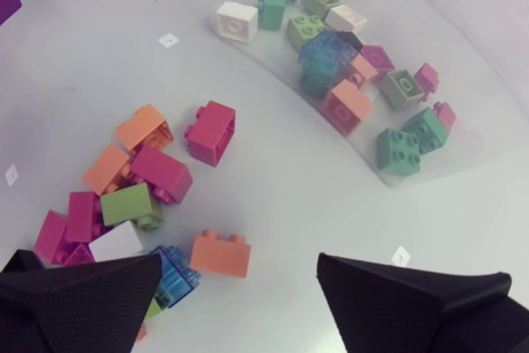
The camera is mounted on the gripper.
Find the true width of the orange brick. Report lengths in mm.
~20 millimetres
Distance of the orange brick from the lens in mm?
~139 millimetres
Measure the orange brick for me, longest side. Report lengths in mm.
~31 millimetres
